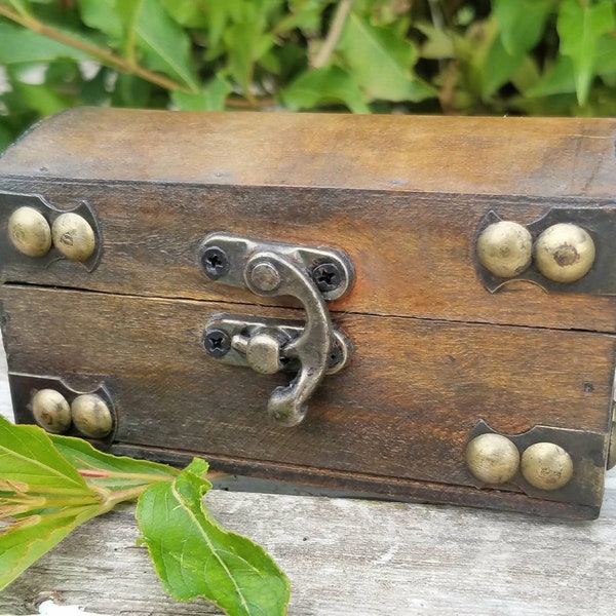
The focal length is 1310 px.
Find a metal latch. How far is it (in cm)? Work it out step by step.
Pixel: (279, 334)
Opposite edges: (253, 239), (304, 416)
Apparent size = sqrt((304 - 253)^2 + (416 - 239)^2) = 184 px
True size: about 3.4 cm
Depth = focal length * true size / apparent size = 1310 * 3.4 / 184 = 24.2 cm
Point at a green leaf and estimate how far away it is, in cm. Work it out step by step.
Pixel: (110, 465)
Opposite edges: (53, 446), (169, 480)
Apparent size = sqrt((169 - 53)^2 + (480 - 446)^2) = 121 px
True size: about 2.3 cm
Depth = focal length * true size / apparent size = 1310 * 2.3 / 121 = 24.9 cm
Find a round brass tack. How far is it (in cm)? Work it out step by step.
Pixel: (565, 253)
Opposite edges: (537, 266), (591, 239)
Apparent size = sqrt((591 - 537)^2 + (266 - 239)^2) = 60 px
True size: about 1.0 cm
Depth = focal length * true size / apparent size = 1310 * 1.0 / 60 = 21.8 cm
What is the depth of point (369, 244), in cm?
23.8
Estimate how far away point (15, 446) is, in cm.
23.3
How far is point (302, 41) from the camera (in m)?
0.326
